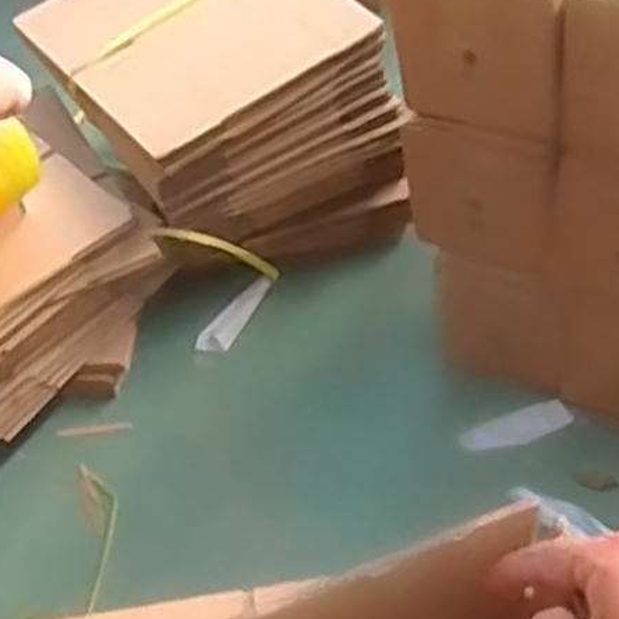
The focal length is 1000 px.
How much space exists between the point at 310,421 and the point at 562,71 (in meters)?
0.51

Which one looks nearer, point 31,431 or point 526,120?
point 526,120

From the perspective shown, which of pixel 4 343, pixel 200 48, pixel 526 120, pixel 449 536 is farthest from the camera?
pixel 200 48

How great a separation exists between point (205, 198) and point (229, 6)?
0.842 ft

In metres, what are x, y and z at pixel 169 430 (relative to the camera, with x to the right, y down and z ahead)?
(-0.161, 0.141, 1.190)

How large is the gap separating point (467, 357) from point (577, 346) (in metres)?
0.14

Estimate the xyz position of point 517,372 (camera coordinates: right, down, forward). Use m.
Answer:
(0.241, 0.073, 1.137)

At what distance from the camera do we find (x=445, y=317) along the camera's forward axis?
114.6 cm

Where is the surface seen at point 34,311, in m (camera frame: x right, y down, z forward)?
(-0.294, 0.004, 1.131)

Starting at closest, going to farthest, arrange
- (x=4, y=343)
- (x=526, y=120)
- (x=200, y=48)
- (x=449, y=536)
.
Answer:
(x=449, y=536) < (x=526, y=120) < (x=4, y=343) < (x=200, y=48)

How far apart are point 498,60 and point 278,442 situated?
51.0 cm

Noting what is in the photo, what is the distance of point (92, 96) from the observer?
4.029ft

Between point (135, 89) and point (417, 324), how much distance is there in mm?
436

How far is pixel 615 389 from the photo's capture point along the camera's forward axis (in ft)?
3.56

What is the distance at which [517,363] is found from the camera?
1.13m

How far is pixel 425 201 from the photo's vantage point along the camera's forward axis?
1078mm

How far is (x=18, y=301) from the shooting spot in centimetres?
111.8

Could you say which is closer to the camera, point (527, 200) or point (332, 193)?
point (527, 200)

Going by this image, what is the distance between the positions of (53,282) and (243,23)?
39.5 centimetres

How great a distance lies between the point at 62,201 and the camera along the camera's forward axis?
1.21 meters

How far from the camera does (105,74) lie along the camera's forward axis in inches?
48.72

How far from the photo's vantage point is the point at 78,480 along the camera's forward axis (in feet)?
3.75

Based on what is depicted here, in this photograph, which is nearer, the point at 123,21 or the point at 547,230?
the point at 547,230
